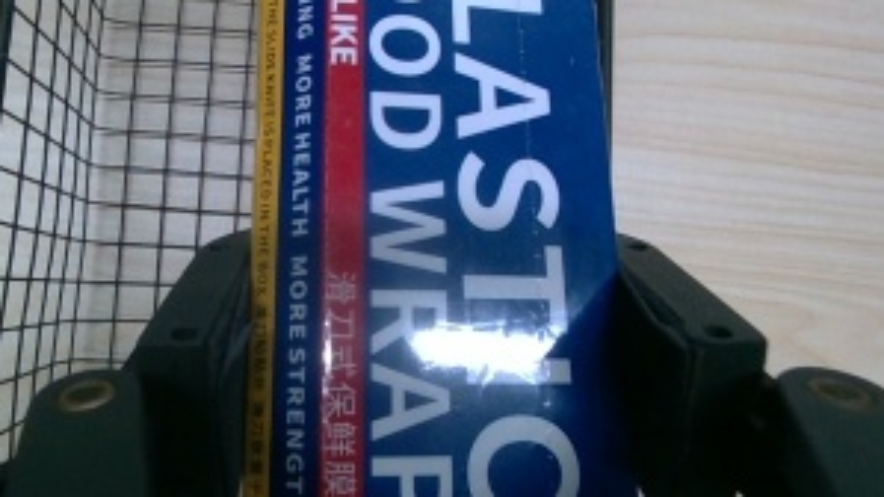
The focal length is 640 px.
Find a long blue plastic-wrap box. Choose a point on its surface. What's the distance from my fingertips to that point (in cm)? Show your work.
Where the fingertips would meet: pixel (415, 279), depth ≈ 11.4 cm
Long blue plastic-wrap box: pixel (459, 223), depth ≈ 8.5 cm
Forward = object depth - fingertip depth = 8.5 - 11.4 = -2.9 cm
Right of the fingertips ≈ 0.3 cm
Down from the fingertips ≈ -0.9 cm
Distance = sqrt(forward^2 + right^2 + down^2) = sqrt((-2.9)^2 + 0.3^2 + (-0.9)^2) = 3.1 cm
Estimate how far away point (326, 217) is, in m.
0.084
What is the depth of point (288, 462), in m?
0.078
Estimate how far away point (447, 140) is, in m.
0.088
